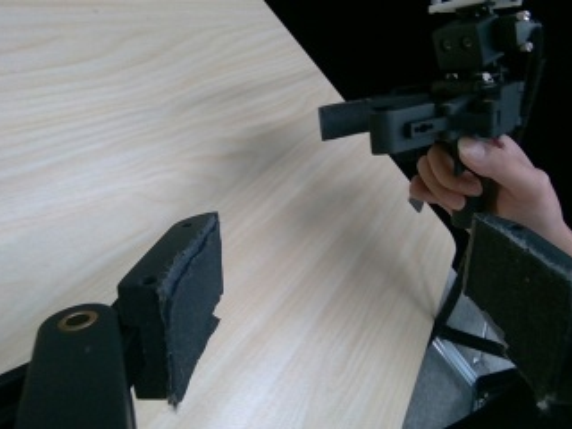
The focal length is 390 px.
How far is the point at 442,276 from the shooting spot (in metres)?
0.434

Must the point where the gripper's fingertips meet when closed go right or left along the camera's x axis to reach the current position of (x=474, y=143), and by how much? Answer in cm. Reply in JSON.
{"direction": "right", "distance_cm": 10.0}

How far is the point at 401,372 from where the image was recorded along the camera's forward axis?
12.44 inches

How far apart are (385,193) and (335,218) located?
11.1cm

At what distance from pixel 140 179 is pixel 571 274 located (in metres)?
0.241

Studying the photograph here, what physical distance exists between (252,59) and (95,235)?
0.266 meters

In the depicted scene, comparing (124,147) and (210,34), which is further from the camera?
(210,34)

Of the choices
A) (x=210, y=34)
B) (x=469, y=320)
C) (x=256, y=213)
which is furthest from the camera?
(x=469, y=320)

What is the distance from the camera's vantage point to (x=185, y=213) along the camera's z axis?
264 millimetres

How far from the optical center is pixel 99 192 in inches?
9.26

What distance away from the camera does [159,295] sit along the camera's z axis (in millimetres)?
57

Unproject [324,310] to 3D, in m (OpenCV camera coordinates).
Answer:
(0.030, 0.074, 0.298)

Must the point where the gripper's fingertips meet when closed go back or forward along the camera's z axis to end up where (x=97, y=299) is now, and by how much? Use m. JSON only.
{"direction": "forward", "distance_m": 0.093}

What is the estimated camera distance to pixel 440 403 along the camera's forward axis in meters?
1.398

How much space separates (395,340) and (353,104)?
203 mm

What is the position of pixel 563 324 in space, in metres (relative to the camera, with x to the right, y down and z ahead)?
(0.050, 0.020, 0.067)

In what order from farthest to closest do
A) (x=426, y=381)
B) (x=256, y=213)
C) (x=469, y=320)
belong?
(x=469, y=320)
(x=426, y=381)
(x=256, y=213)

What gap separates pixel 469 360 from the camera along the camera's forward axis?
4.972ft

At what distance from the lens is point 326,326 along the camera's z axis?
0.291 m

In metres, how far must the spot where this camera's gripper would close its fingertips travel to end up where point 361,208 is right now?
0.294

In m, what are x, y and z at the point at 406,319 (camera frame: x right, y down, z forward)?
(0.113, 0.098, 0.356)

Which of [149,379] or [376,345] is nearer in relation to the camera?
[149,379]

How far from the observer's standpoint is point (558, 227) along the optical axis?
0.263 metres

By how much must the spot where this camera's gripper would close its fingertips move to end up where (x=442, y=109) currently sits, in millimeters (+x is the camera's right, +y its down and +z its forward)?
(73, -68, 104)

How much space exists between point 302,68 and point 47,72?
0.287m

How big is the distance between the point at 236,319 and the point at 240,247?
52 millimetres

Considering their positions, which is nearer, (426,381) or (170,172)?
(170,172)
